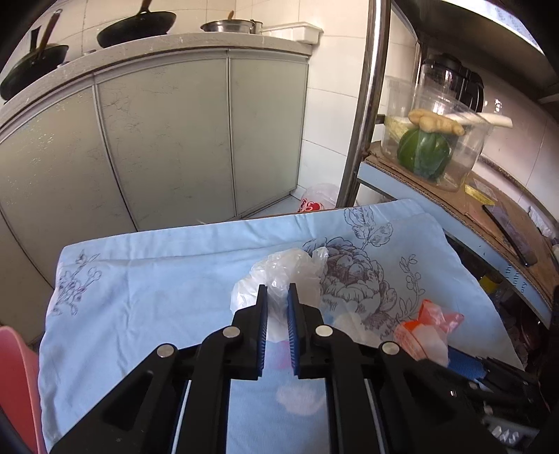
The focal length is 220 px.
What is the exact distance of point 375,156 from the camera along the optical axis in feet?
1.149

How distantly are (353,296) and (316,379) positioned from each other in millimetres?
86

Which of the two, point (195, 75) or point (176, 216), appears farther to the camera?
point (176, 216)

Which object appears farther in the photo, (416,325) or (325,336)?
(416,325)

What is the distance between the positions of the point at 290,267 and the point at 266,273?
15mm

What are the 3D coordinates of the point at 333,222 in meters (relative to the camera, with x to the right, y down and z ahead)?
(0.065, -0.018, 0.248)

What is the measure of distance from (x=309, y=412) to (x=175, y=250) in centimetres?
19.3

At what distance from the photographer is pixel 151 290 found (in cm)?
17.5

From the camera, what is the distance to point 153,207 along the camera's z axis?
1.982ft

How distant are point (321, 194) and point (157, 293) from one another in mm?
832

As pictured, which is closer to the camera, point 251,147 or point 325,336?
point 325,336

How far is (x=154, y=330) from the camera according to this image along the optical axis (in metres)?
0.150

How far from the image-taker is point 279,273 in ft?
0.404

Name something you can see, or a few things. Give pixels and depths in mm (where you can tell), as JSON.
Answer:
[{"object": "blue floral cloth", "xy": [147, 307], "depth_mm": 163}, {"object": "floor bag", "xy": [314, 199], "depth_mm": 884}, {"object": "clear plastic bag", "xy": [283, 269]}]

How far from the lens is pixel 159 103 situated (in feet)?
1.423

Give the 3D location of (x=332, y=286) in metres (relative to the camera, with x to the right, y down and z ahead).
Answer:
(0.052, 0.047, 0.198)

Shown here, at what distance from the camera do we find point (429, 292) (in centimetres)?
19.2

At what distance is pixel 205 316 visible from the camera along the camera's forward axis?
168mm
